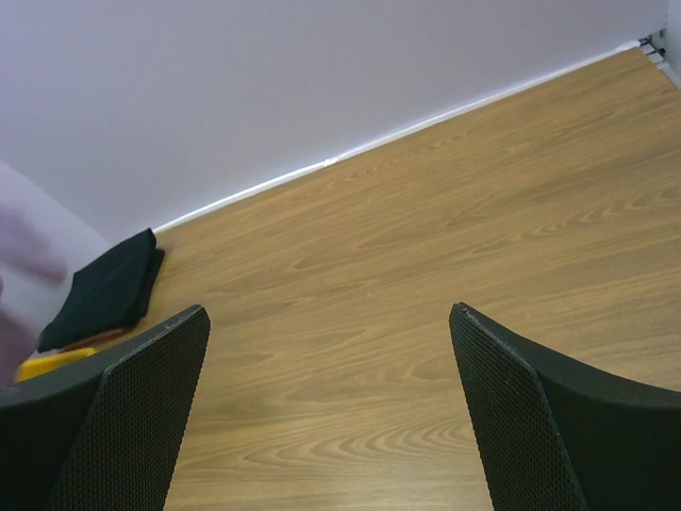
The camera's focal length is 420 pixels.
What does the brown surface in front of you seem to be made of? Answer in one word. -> Wood
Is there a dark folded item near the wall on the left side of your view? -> Yes, there is.
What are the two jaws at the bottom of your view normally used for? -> Gripping and holding objects
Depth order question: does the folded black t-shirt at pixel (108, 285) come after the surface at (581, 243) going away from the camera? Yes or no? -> Yes.
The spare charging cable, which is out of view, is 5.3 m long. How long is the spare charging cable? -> The spare charging cable is 5.3 m long.
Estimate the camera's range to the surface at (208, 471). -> 49.5 centimeters.
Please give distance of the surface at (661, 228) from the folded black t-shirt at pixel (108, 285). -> 88.3 centimeters.
